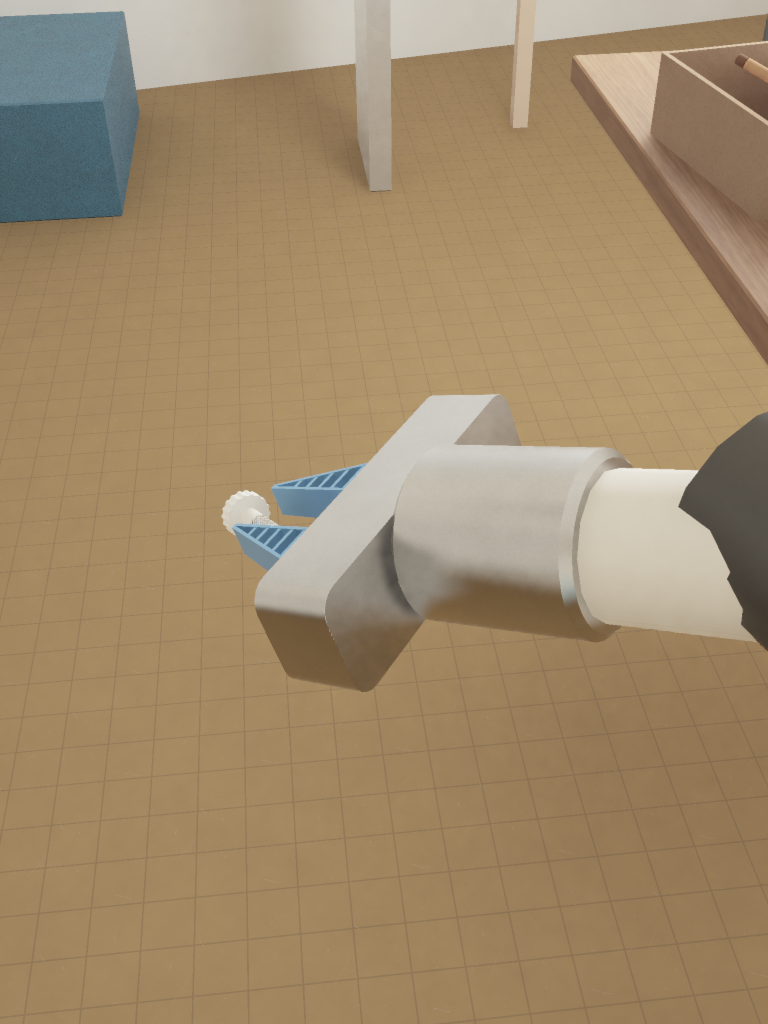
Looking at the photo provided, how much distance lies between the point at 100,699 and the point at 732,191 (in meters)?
0.944

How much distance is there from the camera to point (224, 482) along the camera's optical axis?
1741 mm

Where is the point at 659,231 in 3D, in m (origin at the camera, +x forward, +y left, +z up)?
(2.393, -0.590, 0.601)

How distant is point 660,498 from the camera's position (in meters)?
0.330

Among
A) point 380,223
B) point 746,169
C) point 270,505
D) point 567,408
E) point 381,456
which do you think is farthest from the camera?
point 380,223

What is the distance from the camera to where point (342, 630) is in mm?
359

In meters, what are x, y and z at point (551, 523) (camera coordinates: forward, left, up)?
(0.339, -0.051, -0.003)

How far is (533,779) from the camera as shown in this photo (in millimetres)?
1303

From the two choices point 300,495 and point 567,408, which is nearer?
point 300,495

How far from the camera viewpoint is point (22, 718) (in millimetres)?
1382

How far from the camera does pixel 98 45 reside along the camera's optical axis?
101.75 inches

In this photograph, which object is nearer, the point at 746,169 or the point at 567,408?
the point at 746,169

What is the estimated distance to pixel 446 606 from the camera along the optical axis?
1.223ft

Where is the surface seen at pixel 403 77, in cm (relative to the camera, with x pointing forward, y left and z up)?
(315.7, -5.5, 122.8)

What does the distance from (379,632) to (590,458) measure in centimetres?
9.1

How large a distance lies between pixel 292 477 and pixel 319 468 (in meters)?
0.047

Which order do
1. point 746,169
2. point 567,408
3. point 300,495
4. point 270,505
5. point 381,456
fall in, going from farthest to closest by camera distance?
point 567,408
point 270,505
point 746,169
point 300,495
point 381,456

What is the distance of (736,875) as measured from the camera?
1203 millimetres

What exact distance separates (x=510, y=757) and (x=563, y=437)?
0.660 meters

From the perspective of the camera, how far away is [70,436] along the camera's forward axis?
1.840 metres

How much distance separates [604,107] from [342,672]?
3.082 ft

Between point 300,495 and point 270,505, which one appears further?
point 270,505

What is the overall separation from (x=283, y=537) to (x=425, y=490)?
73mm
